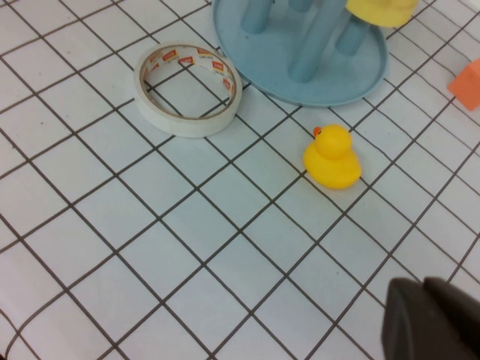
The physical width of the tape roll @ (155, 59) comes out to 8.9 cm.
